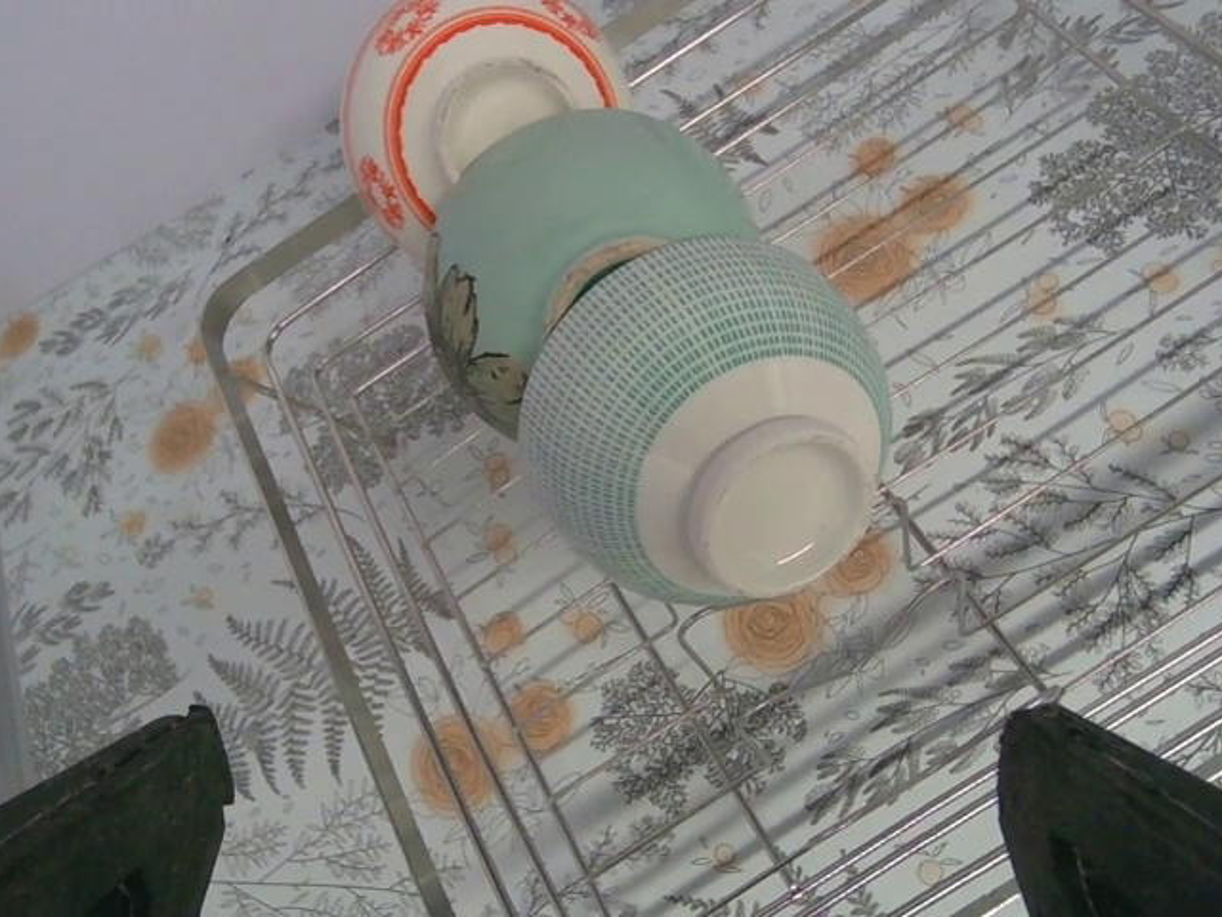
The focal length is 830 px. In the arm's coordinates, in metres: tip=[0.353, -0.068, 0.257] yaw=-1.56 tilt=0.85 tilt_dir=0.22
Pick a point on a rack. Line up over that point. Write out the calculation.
Rack: pixel (1137, 526)
Spot straight below the gripper: (759, 781)
Offset right in the image ≈ 0.150 m
Offset up in the image ≈ 0.089 m
Image right, in the arm's axes = (cos(yaw), sin(yaw)) = (cos(-1.56), sin(-1.56)) = (0.011, -1.000)
Image up, in the arm's axes = (-sin(yaw), cos(yaw)) = (1.000, 0.011)
Move = offset right × image right + offset up × image up = 0.150 × (0.011, -1.000) + 0.089 × (1.000, 0.011) = (0.091, -0.149) m
Target = tip + move = (0.353, -0.068) + (0.091, -0.149) = (0.444, -0.217) m
Length of the move = √(0.091² + (-0.149)²) = 0.175 m
Lined up before the move (within 0.02 m)? 0.175 ≥ 0.02, so no
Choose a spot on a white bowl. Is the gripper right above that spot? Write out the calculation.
White bowl: pixel (472, 67)
Spot straight below the gripper: (759, 781)
Offset right in the image ≈ -0.065 m
Offset up in the image ≈ 0.217 m
Image right, in the arm's axes = (cos(yaw), sin(yaw)) = (cos(-1.56), sin(-1.56)) = (0.011, -1.000)
Image up, in the arm's axes = (-sin(yaw), cos(yaw)) = (1.000, 0.011)
Move = offset right × image right + offset up × image up = -0.065 × (0.011, -1.000) + 0.217 × (1.000, 0.011) = (0.216, 0.067) m
Target = tip + move = (0.353, -0.068) + (0.216, 0.067) = (0.569, -0.001) m
Length of the move = √(0.216² + 0.067²) = 0.226 m
Lined up (within 0.02 m)? 0.226 ≥ 0.02, so no
